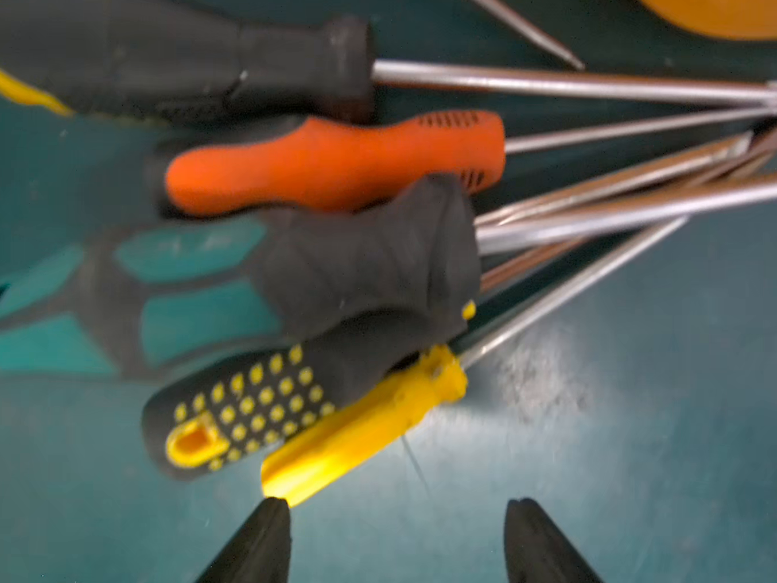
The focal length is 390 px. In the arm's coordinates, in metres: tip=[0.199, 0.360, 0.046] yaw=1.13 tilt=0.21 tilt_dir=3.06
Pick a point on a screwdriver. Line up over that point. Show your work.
Screwdriver: pixel (77, 48)
Spot straight below the gripper: (392, 429)
Gap right in the picture ≈ -0.064 m
Gap up in the picture ≈ 0.100 m
Picture right, in the arm's axes = (cos(yaw), sin(yaw)) = (cos(1.13), sin(1.13)) = (0.427, 0.904)
Picture up, in the arm's axes = (-sin(yaw), cos(yaw)) = (-0.904, 0.427)
Move = gap right · picture right + gap up · picture up = -0.064 · (0.427, 0.904) + 0.100 · (-0.904, 0.427) = (-0.118, -0.015) m
New position = tip + move = (0.199, 0.360) + (-0.118, -0.015) = (0.081, 0.345) m
Length of the move = √((-0.118)² + (-0.015)²) = 0.119 m
Already lined up (within 0.02 m)? 0.119 ≥ 0.02, so no
